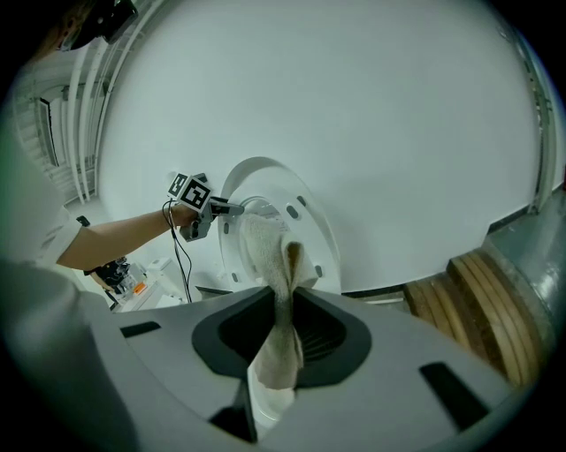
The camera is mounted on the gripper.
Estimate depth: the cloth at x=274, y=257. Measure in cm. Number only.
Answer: 10.3
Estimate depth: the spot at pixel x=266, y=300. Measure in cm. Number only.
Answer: 8.9
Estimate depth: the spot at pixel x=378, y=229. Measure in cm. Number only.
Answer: 55.5
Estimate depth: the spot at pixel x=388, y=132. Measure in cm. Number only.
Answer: 36.0
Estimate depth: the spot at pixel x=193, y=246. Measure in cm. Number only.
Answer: 97.2
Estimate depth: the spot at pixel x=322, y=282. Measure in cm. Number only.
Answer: 38.1
